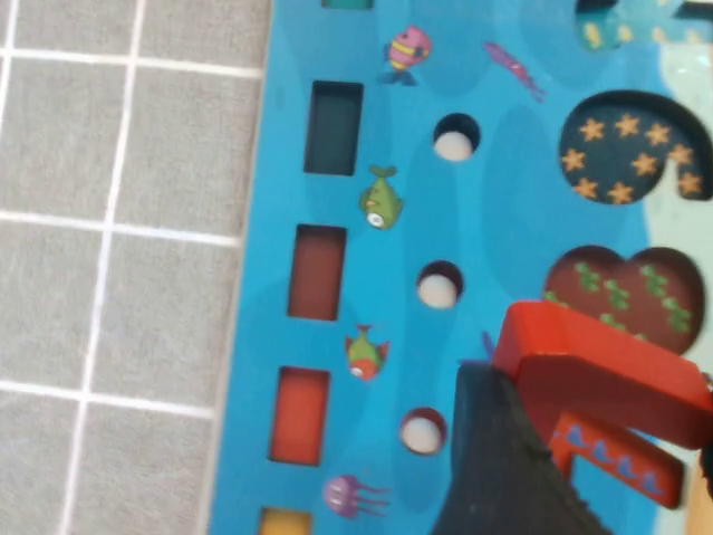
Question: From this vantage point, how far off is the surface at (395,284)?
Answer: 0.192 meters

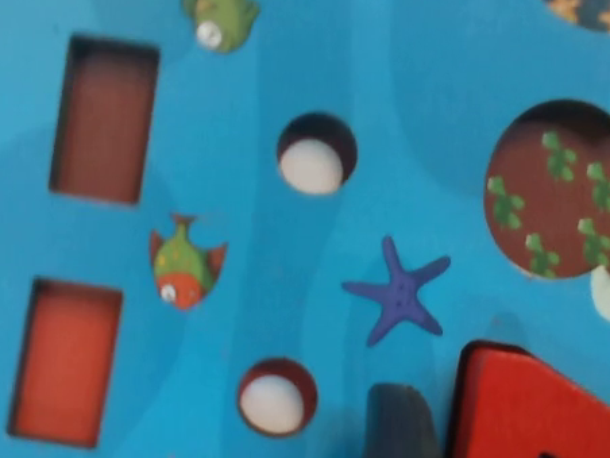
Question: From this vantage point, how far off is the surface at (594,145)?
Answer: 0.140 meters

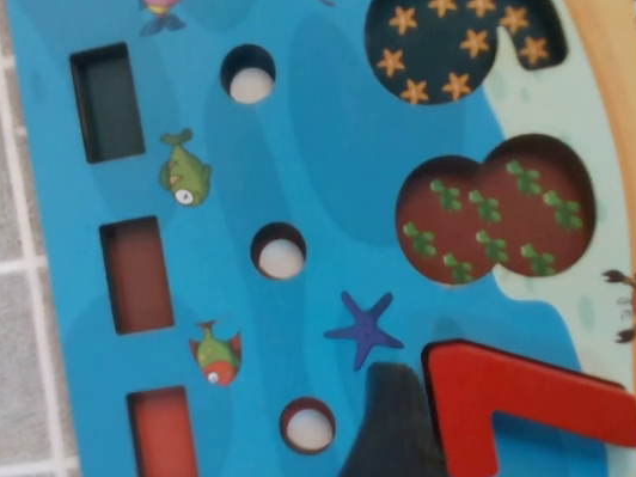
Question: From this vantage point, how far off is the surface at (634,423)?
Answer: 0.153 meters

